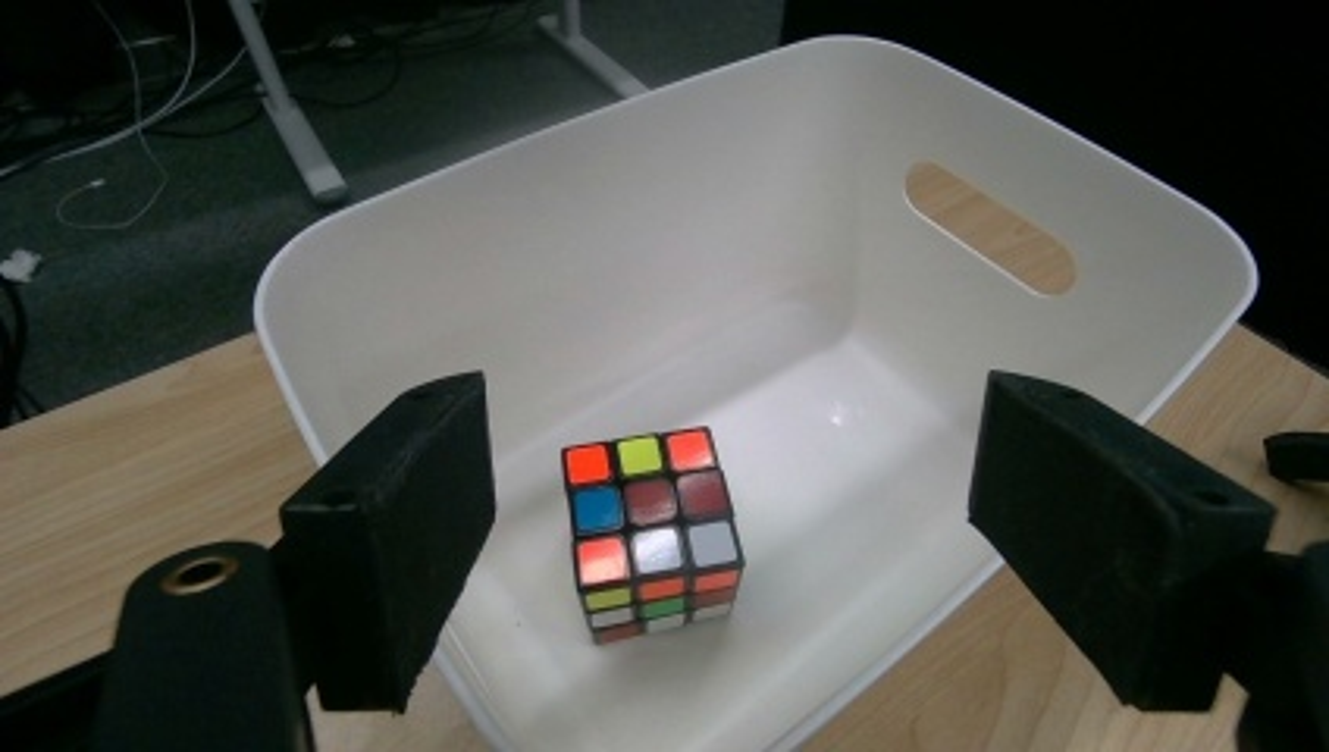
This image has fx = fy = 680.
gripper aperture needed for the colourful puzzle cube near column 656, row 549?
~2.2 in

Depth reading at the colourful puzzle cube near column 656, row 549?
~8.9 in

